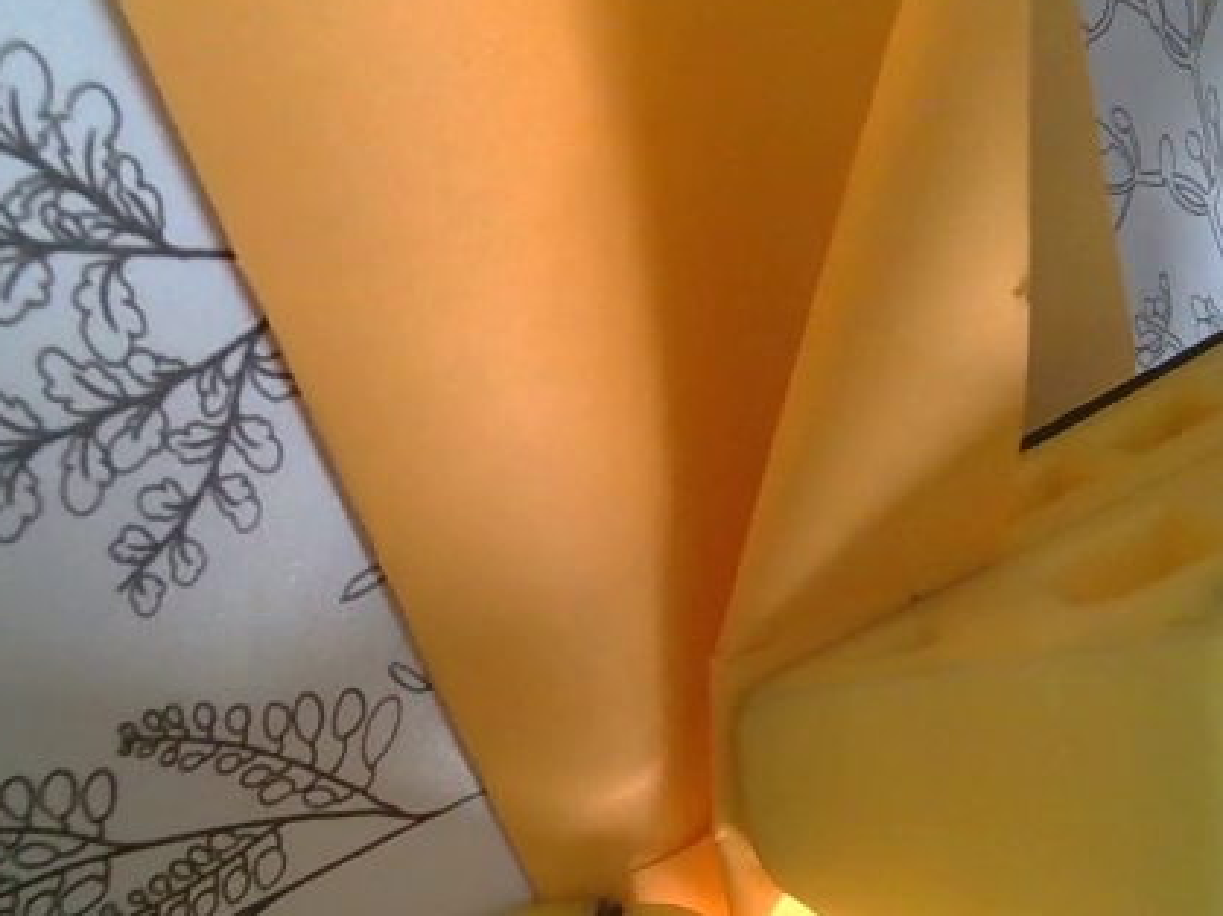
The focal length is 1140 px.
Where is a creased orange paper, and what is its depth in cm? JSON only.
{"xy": [521, 103], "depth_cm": 7.4}
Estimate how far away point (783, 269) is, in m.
0.090
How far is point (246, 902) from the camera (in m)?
0.074
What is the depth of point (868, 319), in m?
0.075
